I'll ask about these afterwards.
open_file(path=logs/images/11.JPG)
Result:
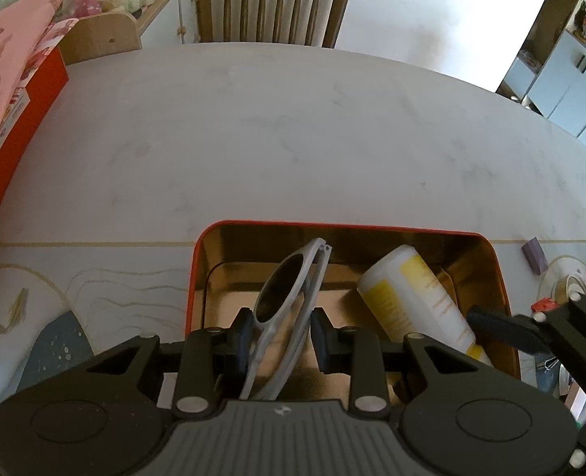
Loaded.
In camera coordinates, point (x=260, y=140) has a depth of 266 mm.
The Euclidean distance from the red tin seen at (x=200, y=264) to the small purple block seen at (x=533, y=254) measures 307 mm.
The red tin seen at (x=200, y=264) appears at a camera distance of 146 mm.
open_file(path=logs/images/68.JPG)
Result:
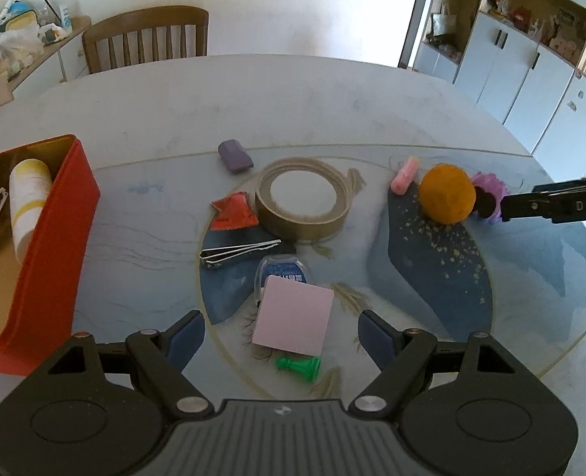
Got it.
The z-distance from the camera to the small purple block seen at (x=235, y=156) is 266 mm.
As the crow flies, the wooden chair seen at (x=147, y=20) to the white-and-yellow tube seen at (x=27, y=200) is 960 mm.
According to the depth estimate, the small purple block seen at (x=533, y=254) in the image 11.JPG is 238 mm from the camera.
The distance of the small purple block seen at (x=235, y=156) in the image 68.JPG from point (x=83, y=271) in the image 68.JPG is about 164 mm.
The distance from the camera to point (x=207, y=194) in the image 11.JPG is 232 mm.
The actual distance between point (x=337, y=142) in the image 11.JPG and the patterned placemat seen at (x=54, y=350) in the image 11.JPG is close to 297 mm.
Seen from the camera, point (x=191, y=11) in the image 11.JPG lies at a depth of 623 mm.
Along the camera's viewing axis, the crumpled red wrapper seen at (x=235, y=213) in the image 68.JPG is 211 mm out.
